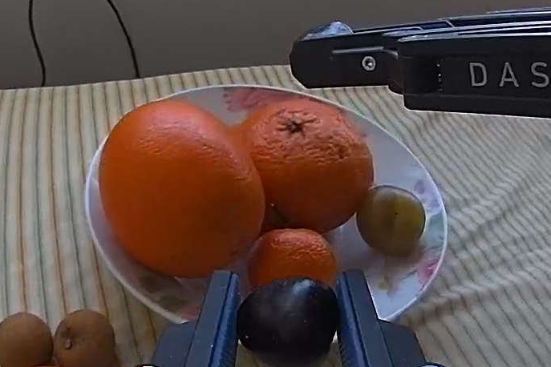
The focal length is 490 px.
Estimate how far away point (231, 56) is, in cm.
56.6
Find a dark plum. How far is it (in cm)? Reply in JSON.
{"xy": [286, 322], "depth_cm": 10.3}
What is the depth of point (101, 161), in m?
0.188
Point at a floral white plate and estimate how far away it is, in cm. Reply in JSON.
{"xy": [419, 266], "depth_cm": 21.9}
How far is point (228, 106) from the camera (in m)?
0.297
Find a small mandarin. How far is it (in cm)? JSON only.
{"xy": [293, 255], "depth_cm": 20.0}
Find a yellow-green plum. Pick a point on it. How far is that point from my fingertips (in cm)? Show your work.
Where the fingertips would meet: at (287, 284), depth ≈ 13.1 cm
Yellow-green plum: at (390, 218), depth ≈ 22.2 cm
Ahead = object depth - fingertip depth = 22.2 - 13.1 = 9.1 cm
Right of the fingertips ≈ 4.7 cm
Down from the fingertips ≈ -0.6 cm
Distance = sqrt(ahead^2 + right^2 + down^2) = sqrt(9.1^2 + 4.7^2 + (-0.6)^2) = 10.3 cm
